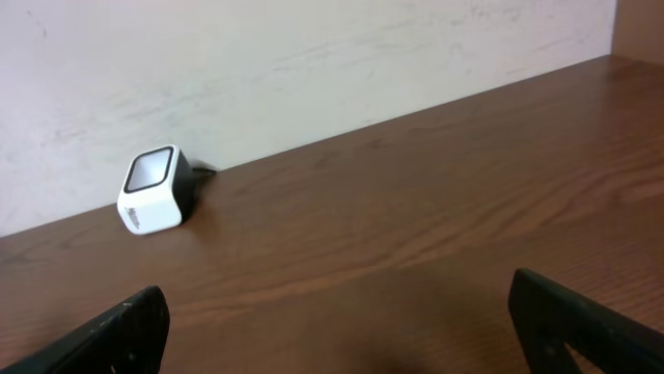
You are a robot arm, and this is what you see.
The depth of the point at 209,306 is 338 mm.
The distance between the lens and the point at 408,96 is 576 mm.
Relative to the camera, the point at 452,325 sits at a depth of 255 mm.
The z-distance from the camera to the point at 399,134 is 546 mm.
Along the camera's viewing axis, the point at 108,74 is 518 mm out.
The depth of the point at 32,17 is 472 mm.
